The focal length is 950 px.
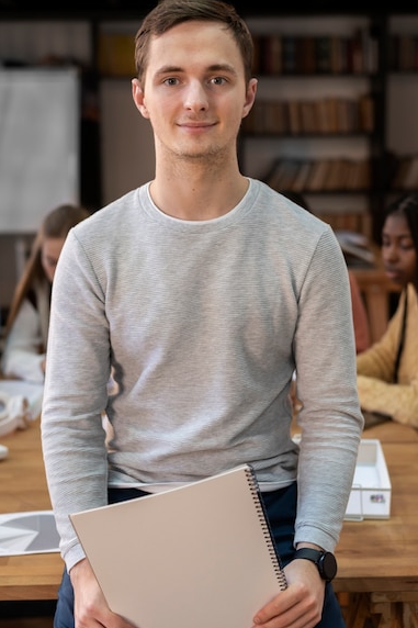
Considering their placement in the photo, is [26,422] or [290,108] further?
[290,108]

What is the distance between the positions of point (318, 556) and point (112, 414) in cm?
41

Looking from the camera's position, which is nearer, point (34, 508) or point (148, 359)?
point (148, 359)

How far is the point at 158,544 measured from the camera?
1.31 meters

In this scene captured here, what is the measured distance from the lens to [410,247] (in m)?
2.84

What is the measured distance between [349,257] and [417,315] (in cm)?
268

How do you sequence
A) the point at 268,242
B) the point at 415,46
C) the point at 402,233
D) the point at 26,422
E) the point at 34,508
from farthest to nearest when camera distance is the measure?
the point at 415,46 > the point at 402,233 > the point at 26,422 > the point at 34,508 > the point at 268,242

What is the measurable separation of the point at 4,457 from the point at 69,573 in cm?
71

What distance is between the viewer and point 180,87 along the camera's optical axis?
1.44 meters

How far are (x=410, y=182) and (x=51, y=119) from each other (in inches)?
102

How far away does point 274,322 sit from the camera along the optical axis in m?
1.50

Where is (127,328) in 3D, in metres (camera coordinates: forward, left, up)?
(1.50, 0.13, -0.02)

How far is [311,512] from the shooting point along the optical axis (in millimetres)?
1481

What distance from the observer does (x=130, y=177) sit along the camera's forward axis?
7.15m

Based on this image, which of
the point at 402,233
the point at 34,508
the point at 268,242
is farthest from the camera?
the point at 402,233

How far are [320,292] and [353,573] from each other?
48cm

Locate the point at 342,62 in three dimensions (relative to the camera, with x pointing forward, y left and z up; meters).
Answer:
(6.80, -0.95, 1.79)

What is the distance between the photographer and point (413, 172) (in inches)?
269

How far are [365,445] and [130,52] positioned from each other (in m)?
5.23

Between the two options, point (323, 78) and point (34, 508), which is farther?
point (323, 78)

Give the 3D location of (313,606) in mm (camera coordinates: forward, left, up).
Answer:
(1393, -152, -427)

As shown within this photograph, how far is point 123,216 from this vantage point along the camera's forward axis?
154 centimetres

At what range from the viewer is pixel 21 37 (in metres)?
6.89
